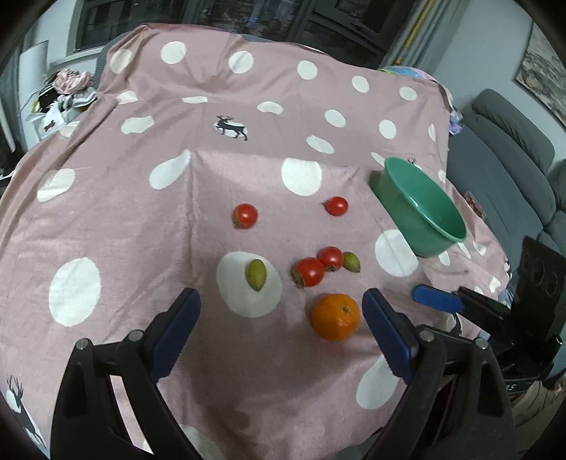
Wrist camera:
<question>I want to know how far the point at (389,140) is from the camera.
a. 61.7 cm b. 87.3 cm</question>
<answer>a</answer>
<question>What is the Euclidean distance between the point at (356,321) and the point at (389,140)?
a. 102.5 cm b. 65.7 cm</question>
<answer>b</answer>
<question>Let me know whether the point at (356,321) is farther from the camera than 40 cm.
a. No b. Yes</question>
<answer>a</answer>
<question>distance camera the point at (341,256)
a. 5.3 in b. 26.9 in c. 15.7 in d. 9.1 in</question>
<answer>d</answer>
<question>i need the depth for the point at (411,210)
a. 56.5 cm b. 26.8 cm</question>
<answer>b</answer>
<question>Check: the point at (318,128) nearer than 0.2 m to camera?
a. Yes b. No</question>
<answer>b</answer>
